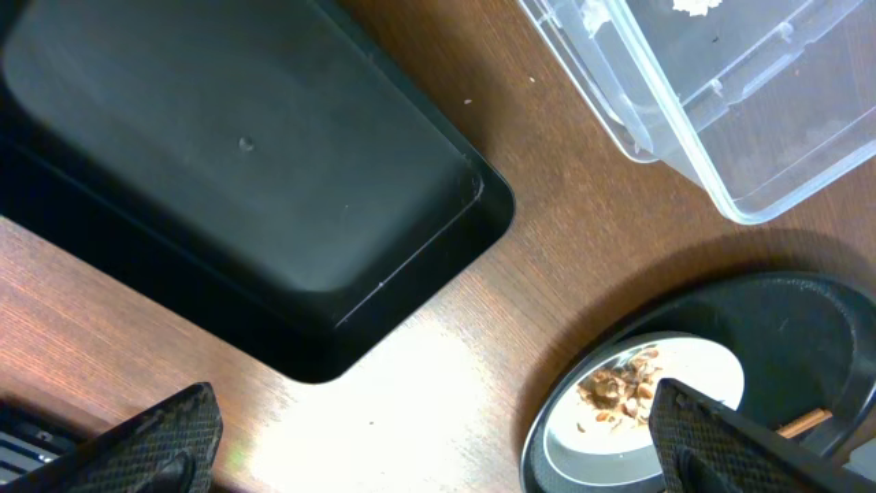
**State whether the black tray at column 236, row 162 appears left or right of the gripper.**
left

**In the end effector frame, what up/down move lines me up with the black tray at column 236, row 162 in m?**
up 0.005 metres

